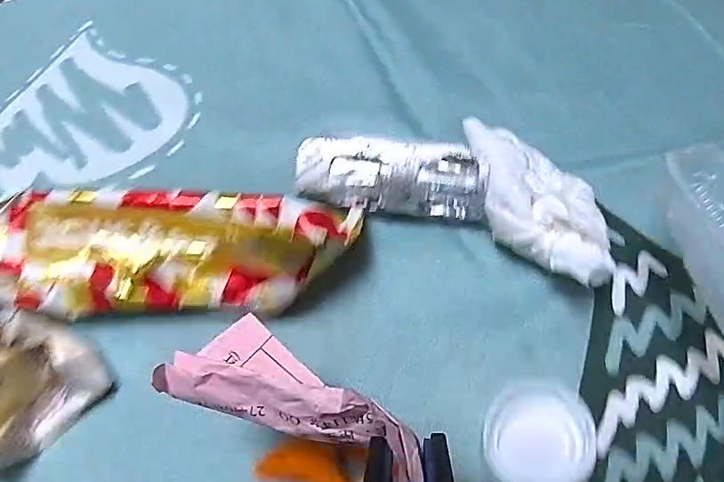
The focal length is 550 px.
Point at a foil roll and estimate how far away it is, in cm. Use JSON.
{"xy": [389, 176], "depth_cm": 20.2}
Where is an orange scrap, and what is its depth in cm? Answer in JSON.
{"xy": [309, 465], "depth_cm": 16.2}
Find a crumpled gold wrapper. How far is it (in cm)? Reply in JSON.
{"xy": [6, 412], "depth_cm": 15.5}
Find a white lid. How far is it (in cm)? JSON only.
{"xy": [537, 440], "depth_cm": 18.5}
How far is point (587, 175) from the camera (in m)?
0.241
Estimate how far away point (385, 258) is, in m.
0.214
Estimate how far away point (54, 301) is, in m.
0.179
